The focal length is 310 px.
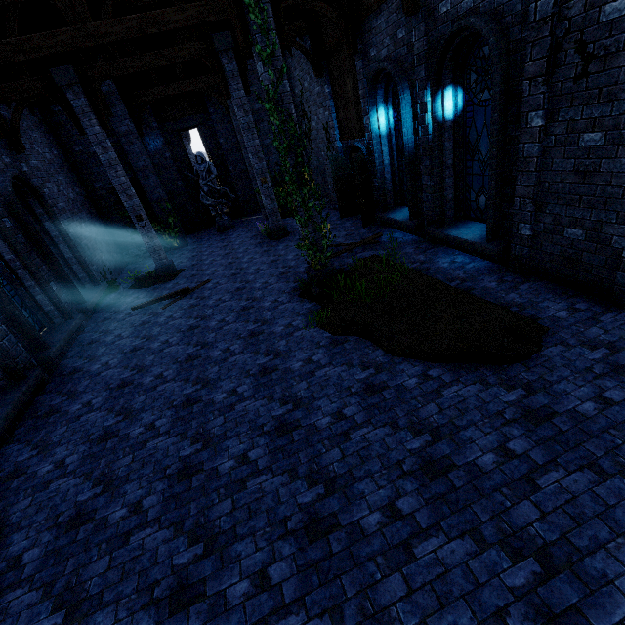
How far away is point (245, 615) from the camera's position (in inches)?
116

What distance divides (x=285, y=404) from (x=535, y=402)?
3538 millimetres

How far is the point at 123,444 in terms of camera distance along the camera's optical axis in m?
5.25

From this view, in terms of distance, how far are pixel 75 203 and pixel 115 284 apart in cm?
397

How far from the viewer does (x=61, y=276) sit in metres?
9.86

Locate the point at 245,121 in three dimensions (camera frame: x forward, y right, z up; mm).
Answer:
(11539, -2470, 7050)

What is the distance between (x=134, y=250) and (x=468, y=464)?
17605 millimetres

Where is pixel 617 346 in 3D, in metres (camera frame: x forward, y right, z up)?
(4.55, 4.44, -0.49)

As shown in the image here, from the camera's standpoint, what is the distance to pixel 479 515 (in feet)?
10.4

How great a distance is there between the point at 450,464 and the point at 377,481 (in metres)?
0.89

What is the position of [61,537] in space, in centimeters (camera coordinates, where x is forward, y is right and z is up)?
(408, -328, -294)

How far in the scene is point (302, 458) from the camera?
422 cm

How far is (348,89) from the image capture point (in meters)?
10.9

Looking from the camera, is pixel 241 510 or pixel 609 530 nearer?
pixel 609 530

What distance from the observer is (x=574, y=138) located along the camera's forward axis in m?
4.96

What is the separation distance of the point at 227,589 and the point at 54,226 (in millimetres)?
12383

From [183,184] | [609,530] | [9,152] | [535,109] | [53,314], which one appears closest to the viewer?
[609,530]

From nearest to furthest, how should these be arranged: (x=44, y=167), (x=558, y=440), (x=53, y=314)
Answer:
(x=558, y=440) < (x=53, y=314) < (x=44, y=167)

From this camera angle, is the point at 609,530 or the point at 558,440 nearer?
the point at 609,530

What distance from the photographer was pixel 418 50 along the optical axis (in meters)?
7.18

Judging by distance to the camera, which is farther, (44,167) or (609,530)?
(44,167)

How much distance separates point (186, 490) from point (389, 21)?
1094 cm

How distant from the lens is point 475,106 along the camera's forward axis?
6.88 metres
